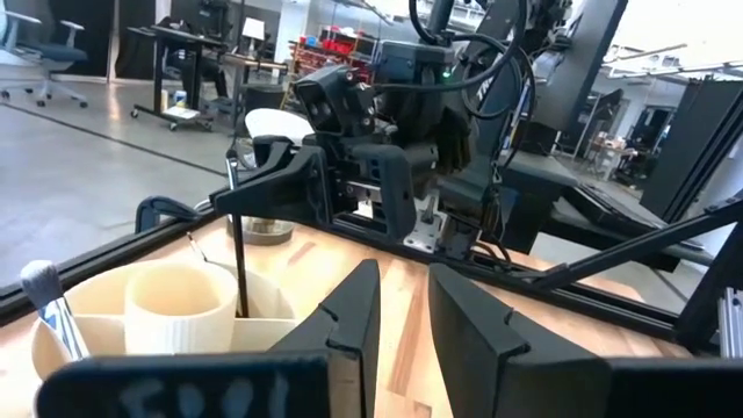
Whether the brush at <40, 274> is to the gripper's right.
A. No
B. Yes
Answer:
A
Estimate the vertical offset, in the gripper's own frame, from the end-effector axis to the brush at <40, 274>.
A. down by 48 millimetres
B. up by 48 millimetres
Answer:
A
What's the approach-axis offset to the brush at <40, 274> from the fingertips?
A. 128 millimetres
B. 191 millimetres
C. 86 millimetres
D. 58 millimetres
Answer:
C
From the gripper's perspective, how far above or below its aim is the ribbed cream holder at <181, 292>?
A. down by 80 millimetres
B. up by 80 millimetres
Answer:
A
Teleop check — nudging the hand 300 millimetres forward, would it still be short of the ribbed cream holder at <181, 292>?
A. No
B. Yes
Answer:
A
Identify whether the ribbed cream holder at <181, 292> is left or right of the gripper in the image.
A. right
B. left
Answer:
B
